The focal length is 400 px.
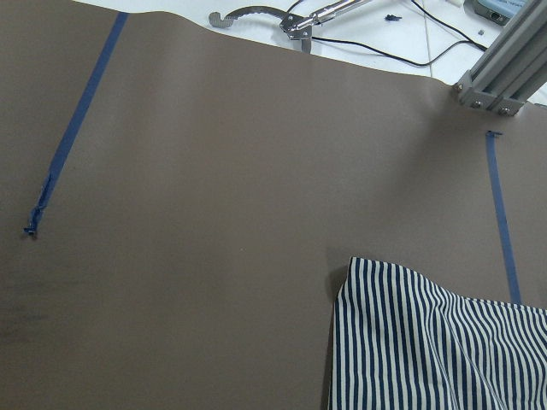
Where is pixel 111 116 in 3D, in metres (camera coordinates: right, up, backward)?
(-0.143, 0.080, -0.351)

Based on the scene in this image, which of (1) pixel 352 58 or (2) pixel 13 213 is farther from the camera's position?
(1) pixel 352 58

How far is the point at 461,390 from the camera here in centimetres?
28.9

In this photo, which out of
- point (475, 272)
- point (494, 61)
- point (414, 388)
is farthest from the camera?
point (494, 61)

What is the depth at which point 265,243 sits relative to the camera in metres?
0.32

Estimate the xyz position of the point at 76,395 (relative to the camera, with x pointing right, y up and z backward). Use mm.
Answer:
(-126, -120, -252)

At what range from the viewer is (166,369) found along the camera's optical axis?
26.8 cm

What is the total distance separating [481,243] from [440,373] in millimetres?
131

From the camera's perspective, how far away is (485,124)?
428 millimetres

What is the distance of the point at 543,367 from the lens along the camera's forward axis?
310 millimetres

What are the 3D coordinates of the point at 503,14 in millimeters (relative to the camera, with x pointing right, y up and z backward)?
(399, 334, -686)

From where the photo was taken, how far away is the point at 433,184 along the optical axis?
14.95 inches

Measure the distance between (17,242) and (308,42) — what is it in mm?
448

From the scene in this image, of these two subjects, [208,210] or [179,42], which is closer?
[208,210]

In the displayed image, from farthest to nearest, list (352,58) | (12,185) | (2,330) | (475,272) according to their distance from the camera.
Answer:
(352,58)
(475,272)
(12,185)
(2,330)

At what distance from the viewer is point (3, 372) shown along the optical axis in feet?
0.82

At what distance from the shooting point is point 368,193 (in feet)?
1.19

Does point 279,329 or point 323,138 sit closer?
point 279,329

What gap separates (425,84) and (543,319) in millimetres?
260

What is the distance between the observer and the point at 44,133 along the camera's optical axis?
0.33m

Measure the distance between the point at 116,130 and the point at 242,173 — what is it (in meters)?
0.12

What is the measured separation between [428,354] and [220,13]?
1.730 ft

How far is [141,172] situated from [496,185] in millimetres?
336
